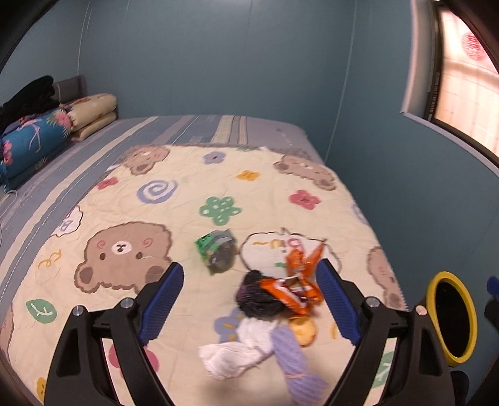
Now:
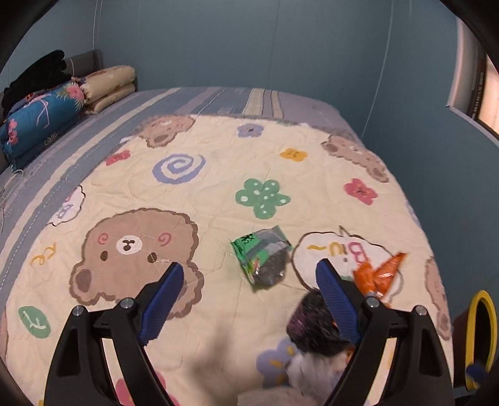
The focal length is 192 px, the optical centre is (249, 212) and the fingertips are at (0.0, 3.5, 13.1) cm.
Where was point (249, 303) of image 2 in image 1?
[208, 283]
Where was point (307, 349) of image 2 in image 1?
[252, 314]
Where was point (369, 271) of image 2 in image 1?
[296, 255]
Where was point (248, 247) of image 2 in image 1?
[206, 243]
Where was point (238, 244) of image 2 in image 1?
[199, 242]
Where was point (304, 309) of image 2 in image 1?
[250, 286]
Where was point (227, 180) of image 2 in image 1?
[194, 199]
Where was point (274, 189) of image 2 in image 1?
[229, 203]
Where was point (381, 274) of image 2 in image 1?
[306, 256]
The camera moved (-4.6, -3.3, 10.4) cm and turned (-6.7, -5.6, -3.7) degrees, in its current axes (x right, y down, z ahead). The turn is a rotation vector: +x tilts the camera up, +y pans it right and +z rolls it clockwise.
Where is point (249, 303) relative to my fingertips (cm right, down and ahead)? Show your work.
Match in image 1: (208, 283)
Lens distortion: small
Without the rotation = (208, 283) rotated by (6.7, 5.6, 3.7) degrees = (225, 255)
Parallax in y = 255 - 303 = -48 px
Pixels from centre = 255 - 212 = 43 px
Depth = (focal length × move down - pixels from centre × move ahead) / parallax = (192 × (-3.3) - 43 × 10.4) / (-48) = (-633.6 - 447.2) / (-48) = -1080.8 / (-48) = 22.5 cm
Right of the camera ≈ 0.1 cm
Down from the camera ≈ 11.6 cm
From the fingertips = (right, down, depth) - fingertips = (0.1, 11.6, 22.5) - (0.0, 3.5, 13.1) = (0.1, 8.1, 9.4) cm
Is that point where the fingertips would close? no
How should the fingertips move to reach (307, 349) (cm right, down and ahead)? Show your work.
Match in image 1: (252, 314)
Lens distortion: too large to triangulate
Estimated depth ≈ 16.6 cm
Right of the camera ≈ 6.5 cm
Down from the camera ≈ 15.2 cm
From the fingertips = (right, down, depth) - fingertips = (6.5, 15.2, 16.6) - (0.0, 3.5, 13.1) = (6.5, 11.7, 3.5) cm
Is that point where the fingertips would close? no
